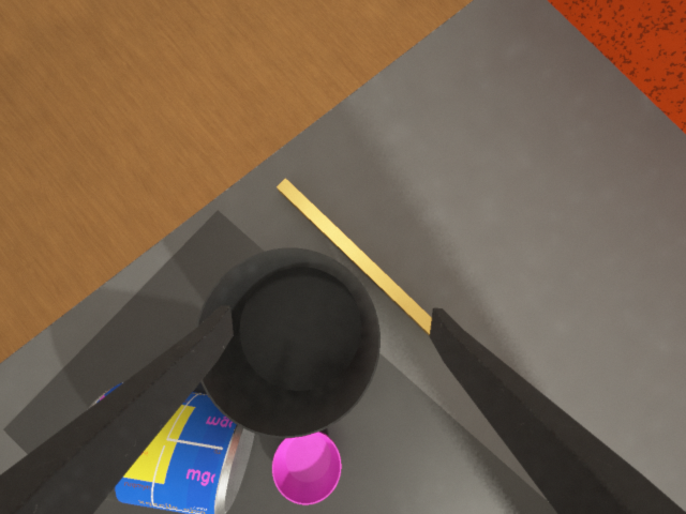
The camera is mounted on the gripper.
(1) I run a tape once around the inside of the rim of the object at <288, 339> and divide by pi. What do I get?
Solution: 12.2 cm.
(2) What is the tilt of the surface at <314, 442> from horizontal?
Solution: 1°.
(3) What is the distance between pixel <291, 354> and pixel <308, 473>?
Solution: 10.2 cm.
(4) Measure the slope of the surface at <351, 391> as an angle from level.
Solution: 87°.
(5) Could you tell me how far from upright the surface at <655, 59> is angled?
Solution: 0°.
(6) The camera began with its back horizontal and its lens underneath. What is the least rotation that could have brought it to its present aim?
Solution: 8°.
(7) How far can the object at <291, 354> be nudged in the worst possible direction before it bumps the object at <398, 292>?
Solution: 1.9 cm.
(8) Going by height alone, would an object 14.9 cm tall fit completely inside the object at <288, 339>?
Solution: Nope.
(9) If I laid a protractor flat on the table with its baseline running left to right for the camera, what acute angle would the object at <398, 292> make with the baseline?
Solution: 44°.
